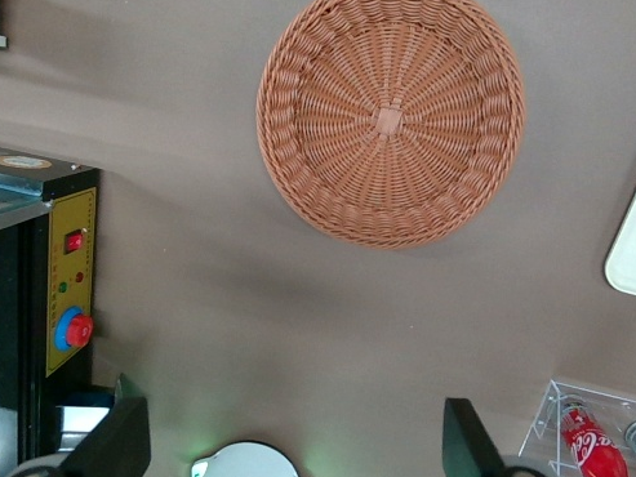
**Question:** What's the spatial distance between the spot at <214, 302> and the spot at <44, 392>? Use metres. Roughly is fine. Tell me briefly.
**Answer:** The real-world distance between the spot at <214, 302> and the spot at <44, 392> is approximately 0.24 metres.

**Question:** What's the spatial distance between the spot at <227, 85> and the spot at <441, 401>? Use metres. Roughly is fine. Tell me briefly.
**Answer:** The real-world distance between the spot at <227, 85> and the spot at <441, 401> is approximately 0.51 metres.

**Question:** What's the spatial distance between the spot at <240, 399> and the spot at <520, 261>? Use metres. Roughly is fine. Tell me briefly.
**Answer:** The real-world distance between the spot at <240, 399> and the spot at <520, 261> is approximately 0.44 metres.

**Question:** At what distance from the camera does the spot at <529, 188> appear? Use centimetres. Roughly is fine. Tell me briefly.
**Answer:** Seen from the camera, the spot at <529, 188> lies at a depth of 60 centimetres.

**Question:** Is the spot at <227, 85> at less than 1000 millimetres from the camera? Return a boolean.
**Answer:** true

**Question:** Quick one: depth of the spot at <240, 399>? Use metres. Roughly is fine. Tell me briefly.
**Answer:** The spot at <240, 399> appears at a camera distance of 0.73 metres.

